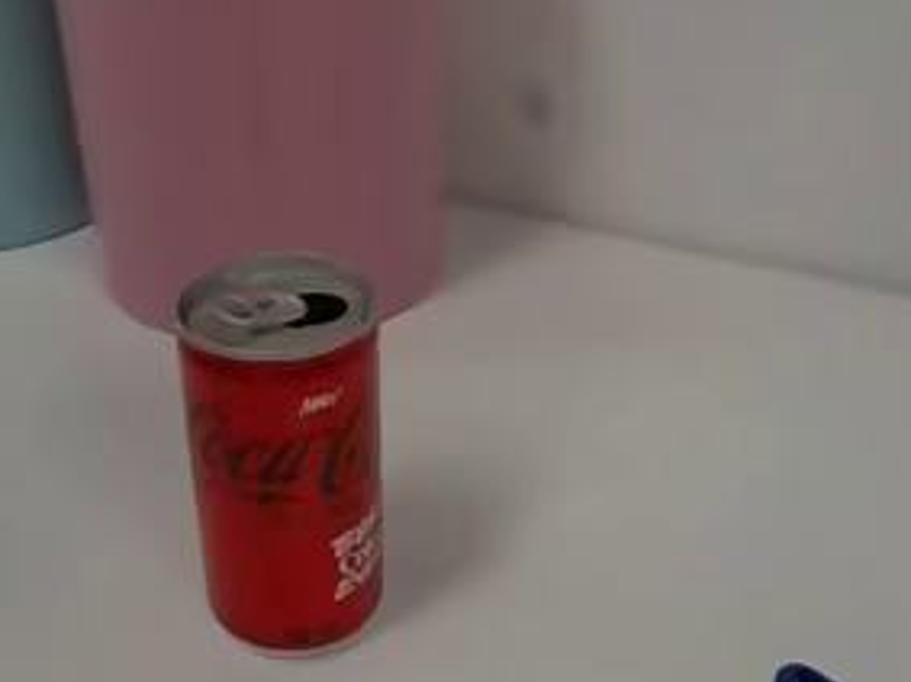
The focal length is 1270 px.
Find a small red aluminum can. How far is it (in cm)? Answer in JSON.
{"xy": [278, 384], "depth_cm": 30.7}
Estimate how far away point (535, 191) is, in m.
0.585
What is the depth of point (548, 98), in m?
0.558
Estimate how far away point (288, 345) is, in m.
0.308
